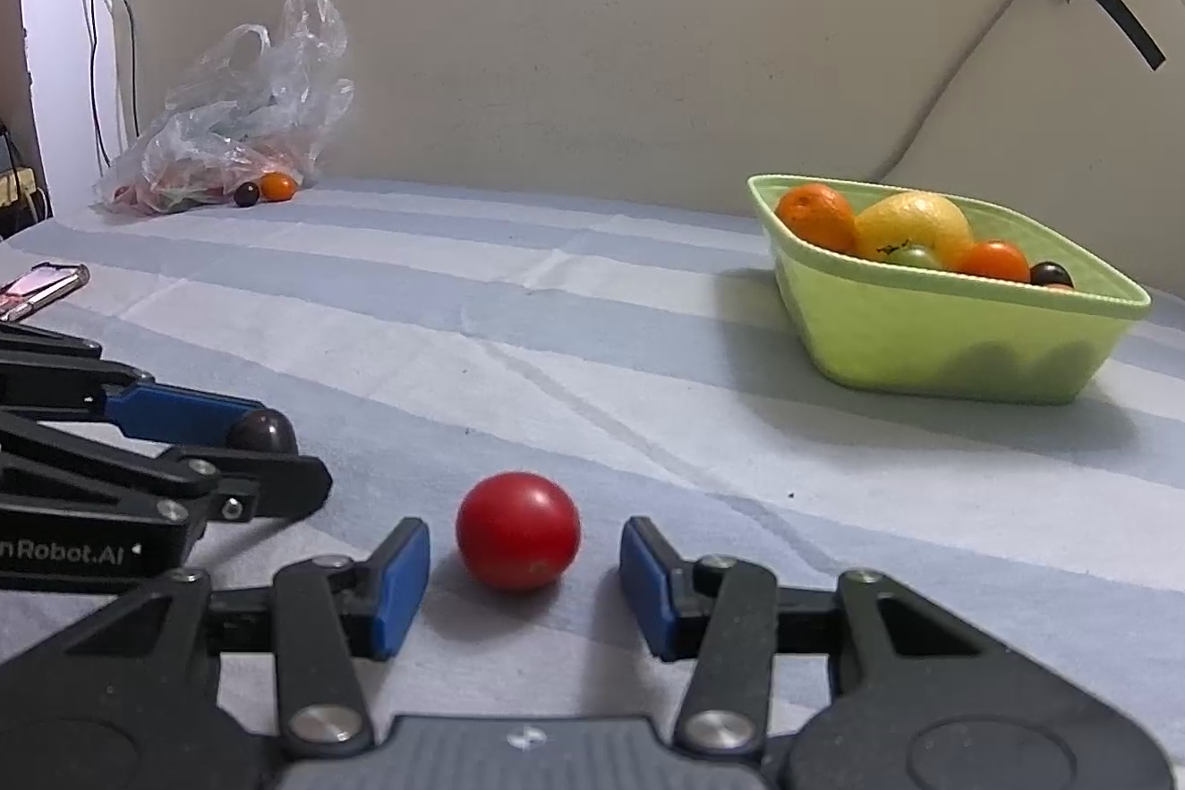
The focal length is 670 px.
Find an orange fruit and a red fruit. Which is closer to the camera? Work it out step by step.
Orange fruit: at (279, 186), depth: about 56.3 cm
Red fruit: at (518, 530), depth: about 13.4 cm
Comparison: 13.4 < 56.3
Closer to the camera: red fruit
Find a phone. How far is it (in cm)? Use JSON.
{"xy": [33, 289], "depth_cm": 36.5}
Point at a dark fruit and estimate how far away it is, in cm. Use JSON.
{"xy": [263, 432], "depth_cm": 18.5}
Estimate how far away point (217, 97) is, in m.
0.57
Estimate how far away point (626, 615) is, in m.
0.15
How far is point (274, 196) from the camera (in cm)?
56.4
